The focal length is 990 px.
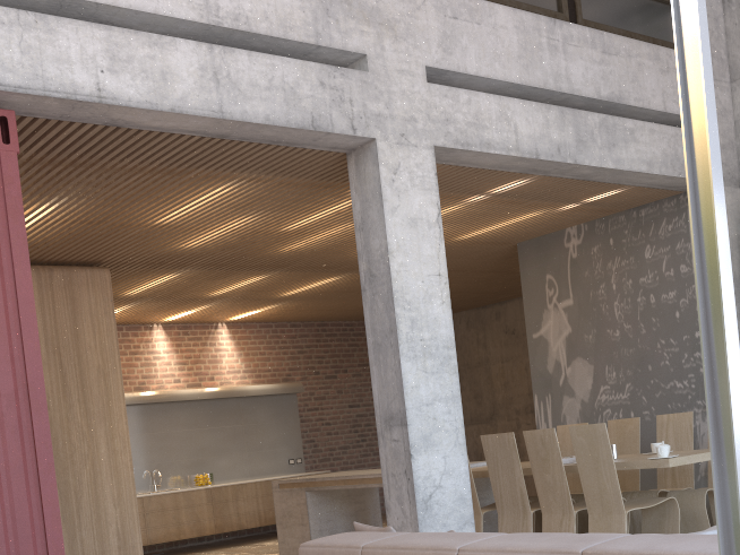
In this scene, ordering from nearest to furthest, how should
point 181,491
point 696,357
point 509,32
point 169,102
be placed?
point 169,102 → point 509,32 → point 696,357 → point 181,491

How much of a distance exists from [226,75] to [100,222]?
2506 millimetres

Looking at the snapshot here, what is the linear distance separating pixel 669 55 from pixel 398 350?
430 centimetres

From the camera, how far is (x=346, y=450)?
633 inches

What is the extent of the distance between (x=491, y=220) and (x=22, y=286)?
18.8 ft

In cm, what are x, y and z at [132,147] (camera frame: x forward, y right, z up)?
(653, -150, 80)

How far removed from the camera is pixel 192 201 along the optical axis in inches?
315

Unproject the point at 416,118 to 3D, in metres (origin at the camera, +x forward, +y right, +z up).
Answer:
(7.23, 0.32, 1.08)

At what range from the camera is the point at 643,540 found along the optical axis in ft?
11.0

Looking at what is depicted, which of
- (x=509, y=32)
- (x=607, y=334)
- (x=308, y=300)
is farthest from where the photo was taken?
(x=308, y=300)

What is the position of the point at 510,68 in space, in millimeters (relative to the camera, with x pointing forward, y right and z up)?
(7956, 1058, 1539)

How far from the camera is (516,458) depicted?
25.6 ft

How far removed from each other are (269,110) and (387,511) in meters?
2.76

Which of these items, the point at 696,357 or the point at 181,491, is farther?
the point at 181,491

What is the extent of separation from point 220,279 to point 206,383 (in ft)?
11.9

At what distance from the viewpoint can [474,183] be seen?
8.51 meters

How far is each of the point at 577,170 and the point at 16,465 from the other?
17.2 ft

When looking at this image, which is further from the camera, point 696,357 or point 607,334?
point 607,334

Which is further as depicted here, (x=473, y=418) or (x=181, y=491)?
(x=473, y=418)

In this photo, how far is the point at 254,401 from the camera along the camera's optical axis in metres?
14.7

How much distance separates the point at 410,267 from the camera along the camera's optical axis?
6.93 metres

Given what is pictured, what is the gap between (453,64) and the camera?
7.56 meters

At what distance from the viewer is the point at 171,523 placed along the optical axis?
41.7 feet
